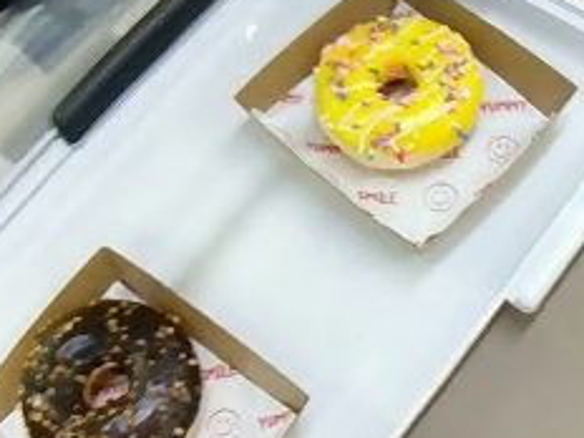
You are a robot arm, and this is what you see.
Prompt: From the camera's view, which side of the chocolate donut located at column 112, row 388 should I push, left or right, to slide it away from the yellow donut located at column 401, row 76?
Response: right

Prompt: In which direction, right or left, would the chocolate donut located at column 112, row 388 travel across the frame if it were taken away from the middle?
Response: left

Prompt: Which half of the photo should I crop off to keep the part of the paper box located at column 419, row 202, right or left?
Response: left

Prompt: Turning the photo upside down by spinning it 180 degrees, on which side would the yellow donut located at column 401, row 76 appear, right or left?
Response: left

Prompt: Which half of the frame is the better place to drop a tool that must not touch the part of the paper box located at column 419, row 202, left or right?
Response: left

